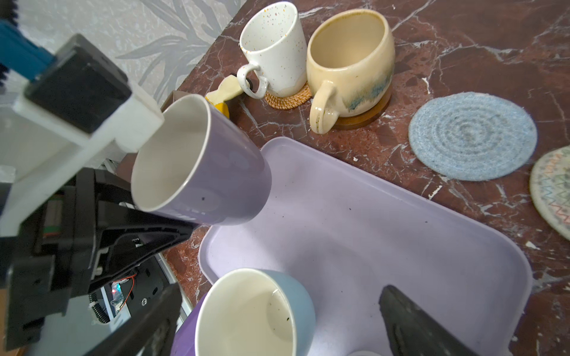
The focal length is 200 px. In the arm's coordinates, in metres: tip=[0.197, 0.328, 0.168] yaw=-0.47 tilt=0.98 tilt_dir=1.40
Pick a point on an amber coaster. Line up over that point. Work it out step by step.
Amber coaster: pixel (364, 118)
Where the gripper would land: (332, 286)
Gap right in the picture ≈ 0.068 m
Gap up in the picture ≈ 0.191 m
Picture right, in the arm's axes = (cos(yaw), sin(yaw)) = (cos(-0.47), sin(-0.47)) = (0.892, -0.453)
Picture up, in the arm's axes = (-sin(yaw), cos(yaw)) = (0.453, 0.892)
Move = gap right · picture right + gap up · picture up = 0.068 · (0.892, -0.453) + 0.191 · (0.453, 0.892) = (0.147, 0.140) m
Target = tip + move = (0.197, 0.328) + (0.147, 0.140) = (0.344, 0.468) m
Length of the move = √(0.147² + 0.140²) = 0.203 m
Lined up to begin with (within 0.02 m)? 0.203 ≥ 0.02, so no
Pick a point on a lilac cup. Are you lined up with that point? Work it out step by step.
Lilac cup: pixel (200, 166)
Where the gripper would land: (332, 286)
Gap right in the picture ≈ -0.042 m
Gap up in the picture ≈ 0.064 m
Picture right, in the arm's axes = (cos(yaw), sin(yaw)) = (cos(-0.47), sin(-0.47)) = (0.892, -0.453)
Picture up, in the arm's axes = (-sin(yaw), cos(yaw)) = (0.453, 0.892)
Move = gap right · picture right + gap up · picture up = -0.042 · (0.892, -0.453) + 0.064 · (0.453, 0.892) = (-0.008, 0.076) m
Target = tip + move = (0.197, 0.328) + (-0.008, 0.076) = (0.189, 0.404) m
Length of the move = √((-0.008)² + 0.076²) = 0.076 m
Lined up (within 0.02 m)? 0.076 ≥ 0.02, so no
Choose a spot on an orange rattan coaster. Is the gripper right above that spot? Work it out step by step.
Orange rattan coaster: pixel (288, 98)
Where the gripper would land: (332, 286)
Gap right in the picture ≈ -0.039 m
Gap up in the picture ≈ 0.273 m
Picture right, in the arm's axes = (cos(yaw), sin(yaw)) = (cos(-0.47), sin(-0.47)) = (0.892, -0.453)
Picture up, in the arm's axes = (-sin(yaw), cos(yaw)) = (0.453, 0.892)
Move = gap right · picture right + gap up · picture up = -0.039 · (0.892, -0.453) + 0.273 · (0.453, 0.892) = (0.089, 0.261) m
Target = tip + move = (0.197, 0.328) + (0.089, 0.261) = (0.286, 0.589) m
Length of the move = √(0.089² + 0.261²) = 0.276 m
Lined up (within 0.02 m)? 0.276 ≥ 0.02, so no
